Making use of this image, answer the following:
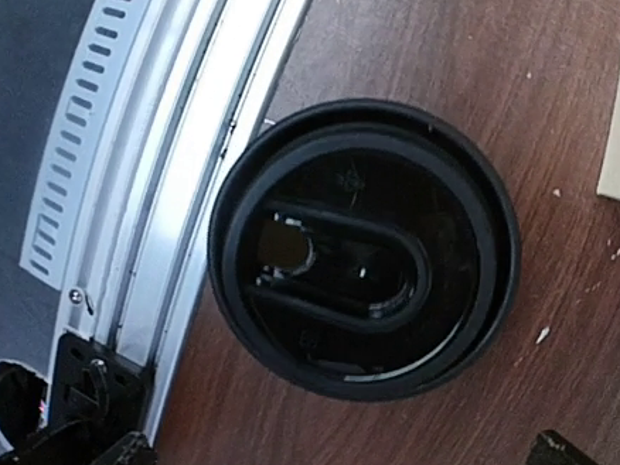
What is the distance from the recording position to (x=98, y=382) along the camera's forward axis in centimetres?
28.4

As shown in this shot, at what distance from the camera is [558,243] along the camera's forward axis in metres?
0.226

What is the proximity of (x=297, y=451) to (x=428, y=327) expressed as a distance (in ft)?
0.617

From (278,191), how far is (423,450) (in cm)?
20.8

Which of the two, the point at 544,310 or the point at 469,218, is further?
the point at 544,310

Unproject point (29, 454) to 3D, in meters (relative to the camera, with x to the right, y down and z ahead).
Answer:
(-0.178, 0.141, 0.246)

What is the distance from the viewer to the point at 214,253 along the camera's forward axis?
0.419 ft

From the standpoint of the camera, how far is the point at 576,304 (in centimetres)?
22.8

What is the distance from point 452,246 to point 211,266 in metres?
0.063

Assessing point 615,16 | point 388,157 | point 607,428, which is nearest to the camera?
point 388,157

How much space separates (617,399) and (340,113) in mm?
241

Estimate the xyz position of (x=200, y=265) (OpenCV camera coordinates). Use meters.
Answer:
(-0.061, 0.018, 0.262)

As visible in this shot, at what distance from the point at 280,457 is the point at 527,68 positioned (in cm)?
26.1

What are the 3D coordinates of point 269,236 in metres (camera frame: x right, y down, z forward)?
(-0.010, 0.001, 0.122)

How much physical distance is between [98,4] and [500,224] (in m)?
0.258

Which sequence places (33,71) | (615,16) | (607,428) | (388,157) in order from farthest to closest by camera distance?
(33,71), (607,428), (615,16), (388,157)

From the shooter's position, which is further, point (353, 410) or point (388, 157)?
point (353, 410)

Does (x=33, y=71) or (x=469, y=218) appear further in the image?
(x=33, y=71)

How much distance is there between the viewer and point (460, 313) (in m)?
0.118

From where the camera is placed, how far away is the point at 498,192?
11.9cm

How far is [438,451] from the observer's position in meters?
0.254

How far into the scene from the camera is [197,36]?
0.242 metres

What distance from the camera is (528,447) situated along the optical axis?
0.802ft
